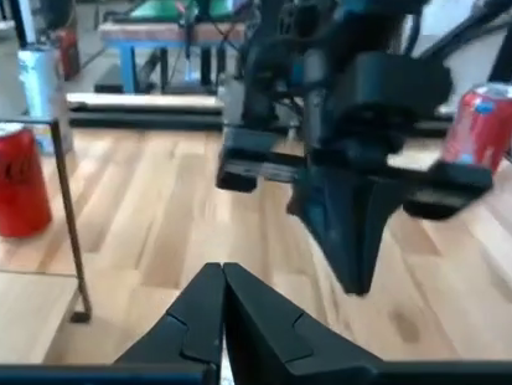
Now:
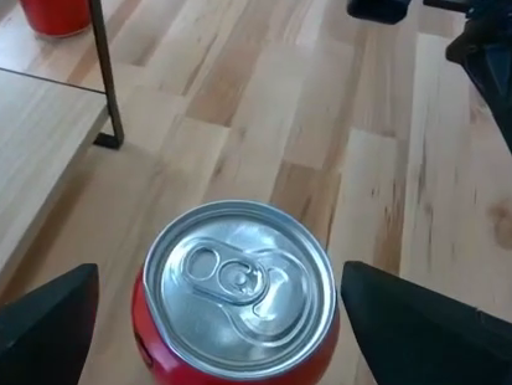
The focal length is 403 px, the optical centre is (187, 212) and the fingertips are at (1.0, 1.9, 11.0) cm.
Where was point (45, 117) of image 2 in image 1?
[27, 303]
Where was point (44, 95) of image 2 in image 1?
[24, 284]
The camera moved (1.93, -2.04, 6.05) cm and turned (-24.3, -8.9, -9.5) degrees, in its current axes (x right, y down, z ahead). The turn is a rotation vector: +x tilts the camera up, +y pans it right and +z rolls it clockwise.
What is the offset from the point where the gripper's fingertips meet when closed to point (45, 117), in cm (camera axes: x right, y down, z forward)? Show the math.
In image 1: (27, 303)
Lens distortion: small
Corrected for the turn = (27, 303) rotated by (24.3, 8.9, 9.5) degrees = (97, 108)
Shift in x = 97 − 45 = 52 px
Pixels from centre = 97 − 187 = -90 px
Depth = (focal length × move right − pixels from centre × move ahead) / shift = (403 × 1.93 − (-90) × 6.05) / 52 = (777.79 − (-544.5)) / 52 = 1322.29 / 52 = 25.4 cm
Right of the camera = (x − centre x) × depth / focal length = (45 − 187) × 25.4 / 403 = -8.9 cm
Down from the camera = (y − centre y) × depth / focal length = (117 − 212) × 25.4 / 403 = -6.0 cm
From the fingertips = (right, down, depth) − fingertips = (-8.9, -6.0, 25.4) − (1.0, 1.9, 11.0) = (-9.9, -7.9, 14.4) cm
Between the fingers? no
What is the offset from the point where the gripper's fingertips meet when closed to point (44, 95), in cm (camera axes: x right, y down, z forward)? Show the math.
In image 1: (24, 284)
Lens distortion: small
Corrected for the turn = (24, 284) rotated by (24.3, 8.9, 9.5) degrees = (95, 89)
Shift in x = 95 − 44 = 51 px
Pixels from centre = 95 − 187 = -92 px
Depth = (focal length × move right − pixels from centre × move ahead) / shift = (403 × 1.93 − (-92) × 6.05) / 51 = (777.79 − (-556.6)) / 51 = 1334.39 / 51 = 26.2 cm
Right of the camera = (x − centre x) × depth / focal length = (44 − 187) × 26.2 / 403 = -9.3 cm
Down from the camera = (y − centre y) × depth / focal length = (95 − 212) × 26.2 / 403 = -7.6 cm
From the fingertips = (right, down, depth) − fingertips = (-9.3, -7.6, 26.2) − (1.0, 1.9, 11.0) = (-10.3, -9.5, 15.2) cm
Between the fingers? no
